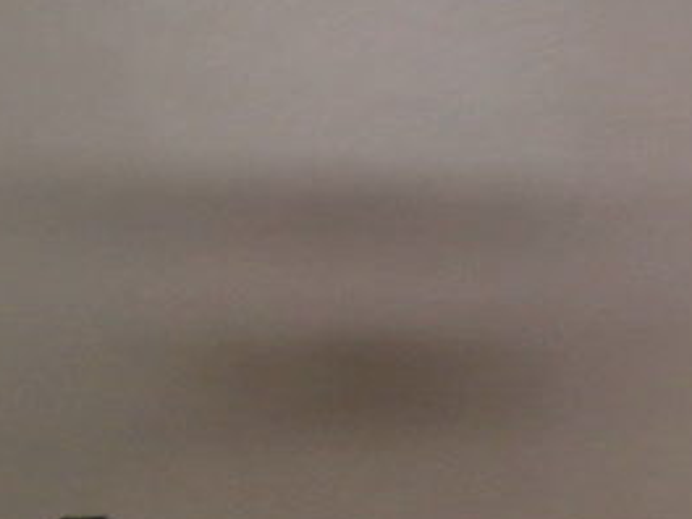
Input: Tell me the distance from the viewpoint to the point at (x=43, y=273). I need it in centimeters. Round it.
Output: 48
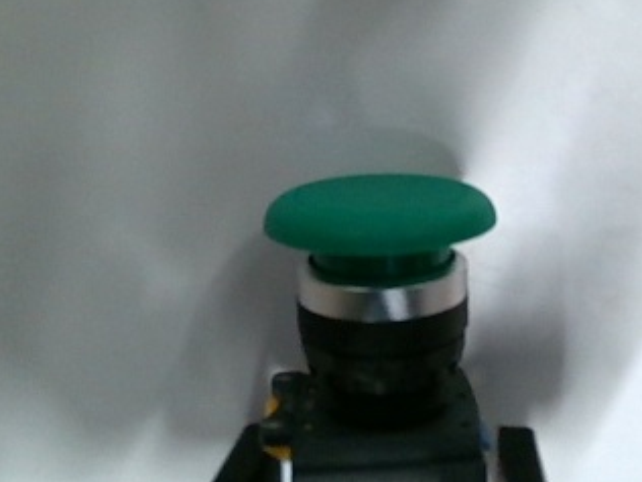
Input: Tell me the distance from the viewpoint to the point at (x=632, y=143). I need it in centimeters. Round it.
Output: 15
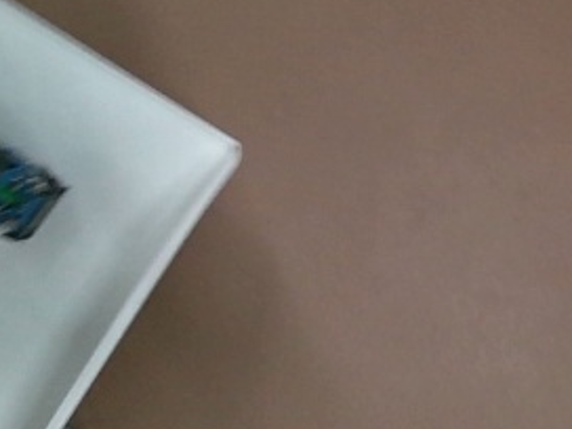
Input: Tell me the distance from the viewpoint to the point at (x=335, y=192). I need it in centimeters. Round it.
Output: 51
